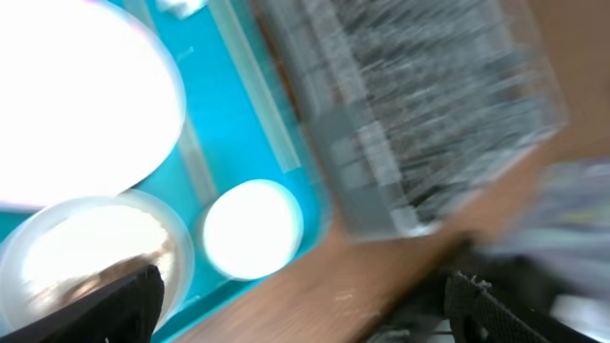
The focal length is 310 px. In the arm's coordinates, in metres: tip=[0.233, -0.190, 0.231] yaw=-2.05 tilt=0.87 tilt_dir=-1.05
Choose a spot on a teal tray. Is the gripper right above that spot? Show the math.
Teal tray: at (242, 144)
Going straight down, the gripper lands at: (171, 258)
Gap right in the picture ≈ 0.066 m
Gap up in the picture ≈ 0.123 m
Picture right, in the arm's axes = (cos(yaw), sin(yaw)) = (cos(-2.05), sin(-2.05)) = (-0.461, -0.887)
Picture up, in the arm's axes = (-sin(yaw), cos(yaw)) = (0.887, -0.461)
Move = gap right * picture right + gap up * picture up = 0.066 * (-0.461, -0.887) + 0.123 * (0.887, -0.461) = (0.079, -0.115) m
New position = tip + move = (0.233, -0.190) + (0.079, -0.115) = (0.312, -0.305) m
Length of the move = sqrt(0.079^2 + (-0.115)^2) = 0.140 m
Lined up (within 0.02 m)? 0.140 >= 0.02, so no
